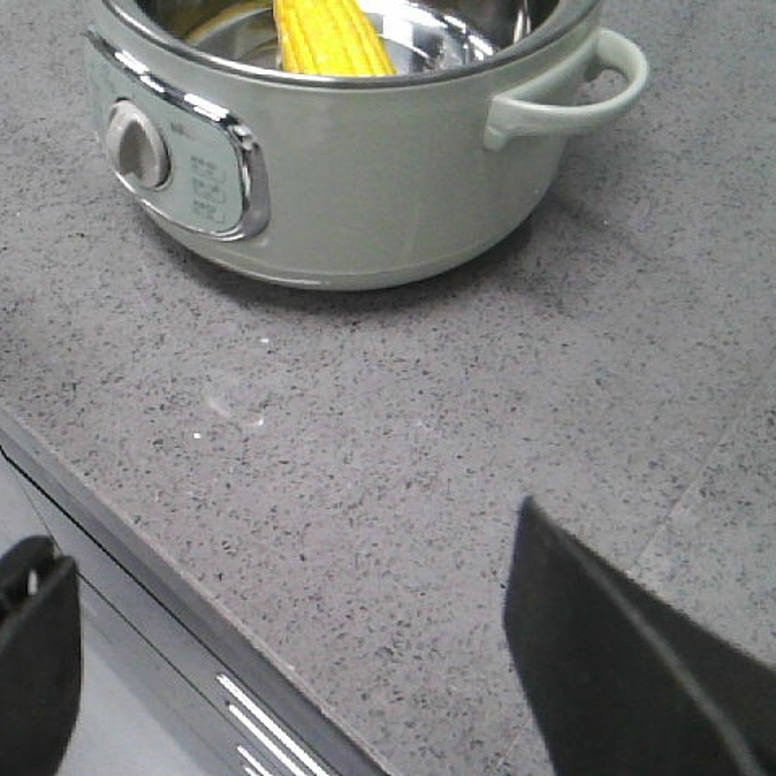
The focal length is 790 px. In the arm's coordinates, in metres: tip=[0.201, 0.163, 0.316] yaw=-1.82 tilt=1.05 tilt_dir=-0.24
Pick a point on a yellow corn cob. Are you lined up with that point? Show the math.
Yellow corn cob: pixel (330, 39)
Where the gripper would land if lowered straight down: below the picture
Offset right in the picture ≈ 0.023 m
Offset up in the picture ≈ 0.313 m
Picture right, in the arm's axes = (cos(yaw), sin(yaw)) = (cos(-1.82), sin(-1.82)) = (-0.247, -0.969)
Picture up, in the arm's axes = (-sin(yaw), cos(yaw)) = (0.969, -0.247)
Move = offset right * picture right + offset up * picture up = 0.023 * (-0.247, -0.969) + 0.313 * (0.969, -0.247) = (0.298, -0.100) m
Goal = tip + move = (0.201, 0.163) + (0.298, -0.100) = (0.499, 0.063) m
Distance to move = sqrt(0.298^2 + (-0.100)^2) = 0.314 m
Lined up (within 0.02 m)? 0.314 >= 0.02, so no
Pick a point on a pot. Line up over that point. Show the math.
Pot: pixel (312, 181)
Where the gripper would land if lowered straight down: below the picture
Offset right in the picture ≈ 0.011 m
Offset up in the picture ≈ 0.219 m
Picture right, in the arm's axes = (cos(yaw), sin(yaw)) = (cos(-1.82), sin(-1.82)) = (-0.247, -0.969)
Picture up, in the arm's axes = (-sin(yaw), cos(yaw)) = (0.969, -0.247)
Move = offset right * picture right + offset up * picture up = 0.011 * (-0.247, -0.969) + 0.219 * (0.969, -0.247) = (0.209, -0.065) m
Goal = tip + move = (0.201, 0.163) + (0.209, -0.065) = (0.410, 0.098) m
Distance to move = sqrt(0.209^2 + (-0.065)^2) = 0.219 m
Already lined up (within 0.02 m)? 0.219 >= 0.02, so no
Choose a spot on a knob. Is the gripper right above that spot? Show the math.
Knob: pixel (136, 149)
Where the gripper would land if lowered straight down: below the picture
Offset right in the picture ≈ -0.064 m
Offset up in the picture ≈ 0.248 m
Picture right, in the arm's axes = (cos(yaw), sin(yaw)) = (cos(-1.82), sin(-1.82)) = (-0.247, -0.969)
Picture up, in the arm's axes = (-sin(yaw), cos(yaw)) = (0.969, -0.247)
Move = offset right * picture right + offset up * picture up = -0.064 * (-0.247, -0.969) + 0.248 * (0.969, -0.247) = (0.256, 0.001) m
Goal = tip + move = (0.201, 0.163) + (0.256, 0.001) = (0.457, 0.164) m
Distance to move = sqrt(0.256^2 + 0.001^2) = 0.256 m
Lined up (within 0.02 m)? 0.256 >= 0.02, so no
